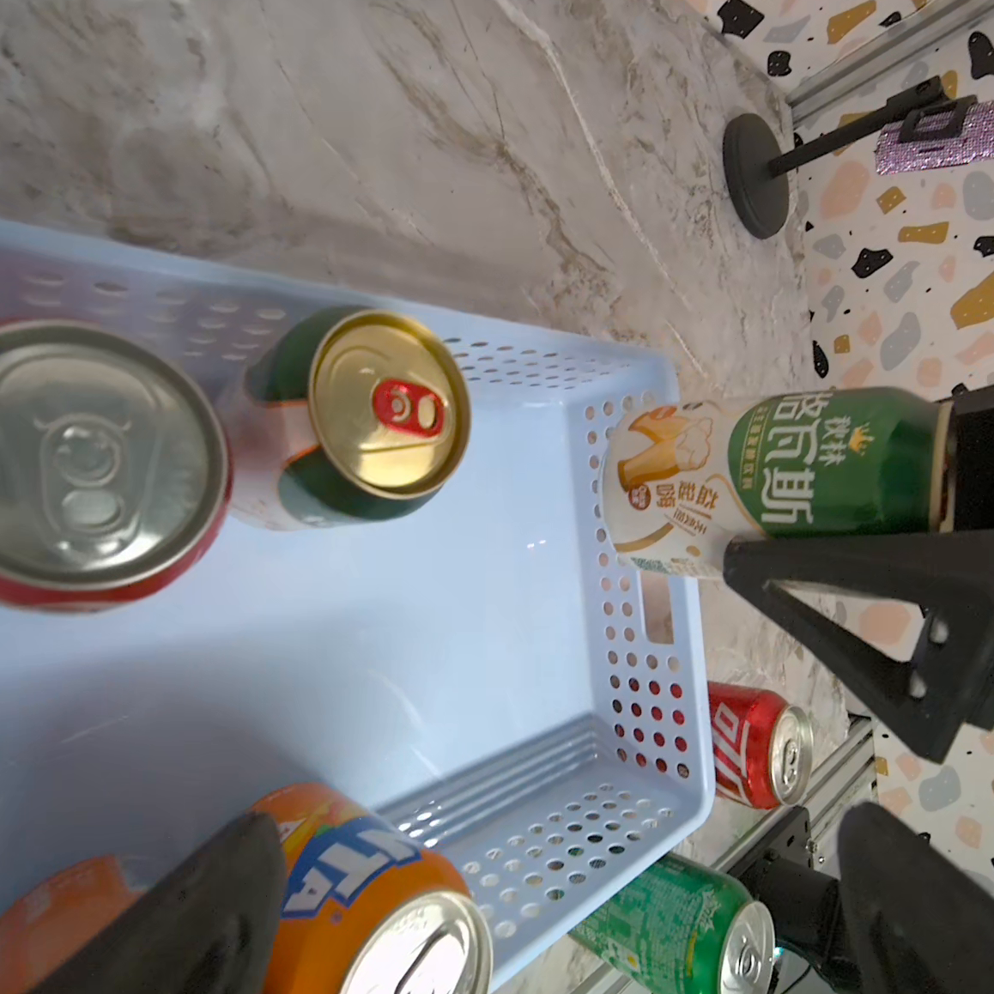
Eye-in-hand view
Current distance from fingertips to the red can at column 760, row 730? 27.1 centimetres
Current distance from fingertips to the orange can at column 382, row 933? 10.3 centimetres
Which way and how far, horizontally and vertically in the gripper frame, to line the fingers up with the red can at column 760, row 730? right by 11.6 centimetres; down by 16.7 centimetres
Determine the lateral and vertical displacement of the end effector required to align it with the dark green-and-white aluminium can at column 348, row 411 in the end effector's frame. left by 6.0 centimetres; up by 3.7 centimetres
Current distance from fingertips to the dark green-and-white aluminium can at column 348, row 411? 12.0 centimetres
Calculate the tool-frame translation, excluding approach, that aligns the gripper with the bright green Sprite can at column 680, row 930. right by 6.3 centimetres; down by 22.4 centimetres
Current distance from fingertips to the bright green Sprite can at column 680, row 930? 25.7 centimetres
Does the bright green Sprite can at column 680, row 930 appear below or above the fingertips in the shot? below
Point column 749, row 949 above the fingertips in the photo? no
